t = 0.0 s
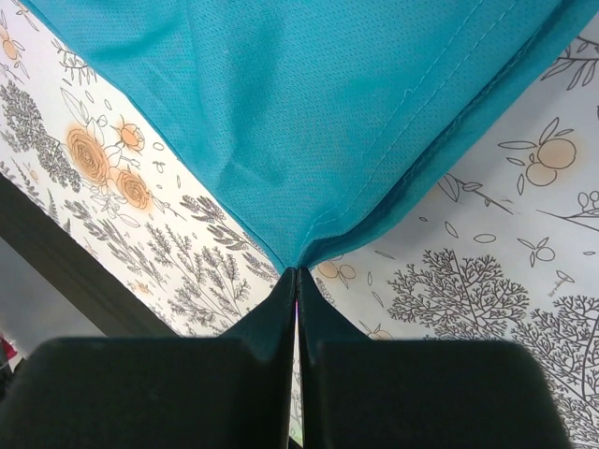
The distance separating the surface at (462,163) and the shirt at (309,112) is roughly 5.9 cm.
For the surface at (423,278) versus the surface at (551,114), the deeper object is the surface at (423,278).
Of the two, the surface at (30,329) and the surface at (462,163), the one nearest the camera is the surface at (462,163).
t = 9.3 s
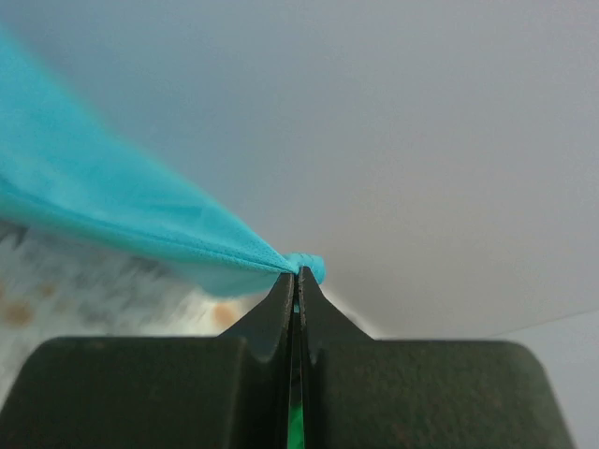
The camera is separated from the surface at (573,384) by 41.9 cm.
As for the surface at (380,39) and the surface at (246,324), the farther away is the surface at (380,39).
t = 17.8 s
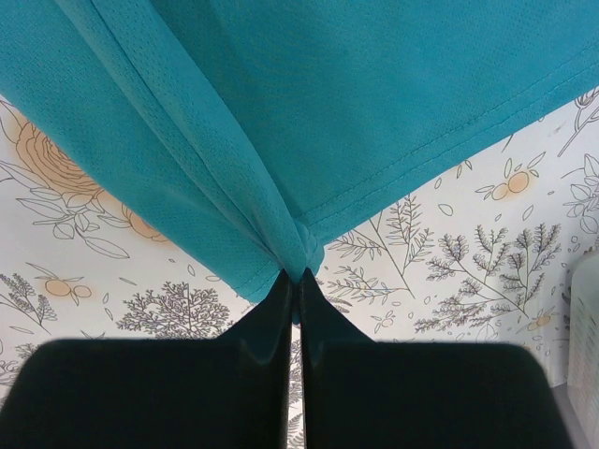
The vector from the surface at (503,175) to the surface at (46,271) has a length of 22.7 cm.
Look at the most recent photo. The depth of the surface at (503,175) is 18.2 cm.
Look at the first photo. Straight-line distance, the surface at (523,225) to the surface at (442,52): 6.5 cm.
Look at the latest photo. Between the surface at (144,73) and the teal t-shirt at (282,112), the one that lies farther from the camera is the teal t-shirt at (282,112).
